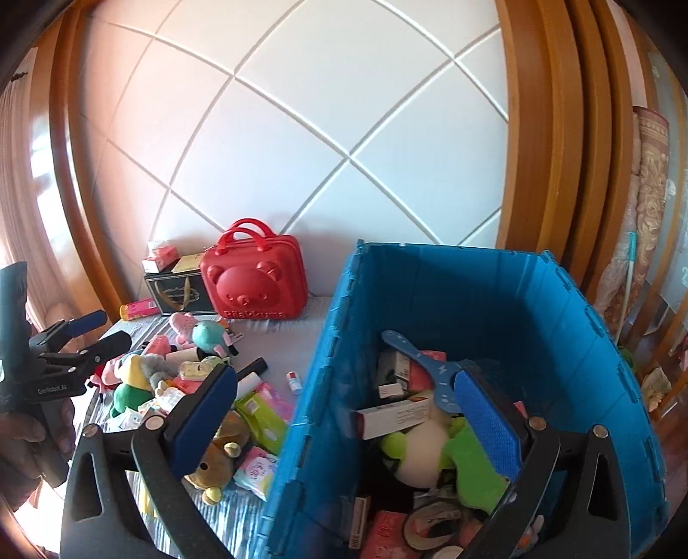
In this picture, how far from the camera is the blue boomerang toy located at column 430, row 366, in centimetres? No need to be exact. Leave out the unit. 52
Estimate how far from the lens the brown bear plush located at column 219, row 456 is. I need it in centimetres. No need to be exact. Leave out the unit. 37
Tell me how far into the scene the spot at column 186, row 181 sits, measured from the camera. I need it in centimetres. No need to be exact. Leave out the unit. 69
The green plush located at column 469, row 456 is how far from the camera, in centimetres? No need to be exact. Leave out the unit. 28
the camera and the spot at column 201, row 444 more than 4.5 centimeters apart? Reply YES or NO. YES
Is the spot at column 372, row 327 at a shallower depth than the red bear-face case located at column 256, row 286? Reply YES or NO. YES
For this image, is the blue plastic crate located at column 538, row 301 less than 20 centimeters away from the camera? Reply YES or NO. NO
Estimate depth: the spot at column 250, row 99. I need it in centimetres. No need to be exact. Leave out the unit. 56
